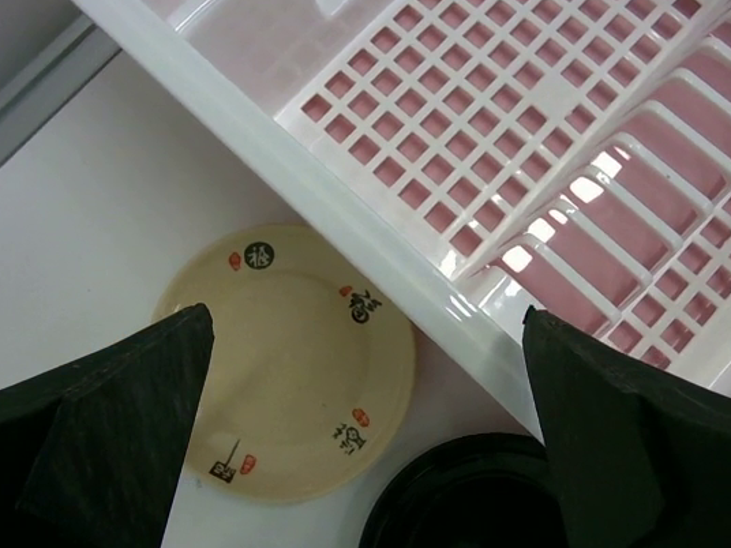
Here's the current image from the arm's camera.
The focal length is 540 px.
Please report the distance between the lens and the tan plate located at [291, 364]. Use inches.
around 12.2 in
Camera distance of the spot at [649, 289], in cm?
around 28.8 cm
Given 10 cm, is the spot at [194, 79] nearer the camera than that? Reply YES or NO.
NO
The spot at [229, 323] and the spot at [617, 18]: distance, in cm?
around 29.5 cm
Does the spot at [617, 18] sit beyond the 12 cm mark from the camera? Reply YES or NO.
YES
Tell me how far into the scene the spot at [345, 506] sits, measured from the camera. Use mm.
around 299 mm
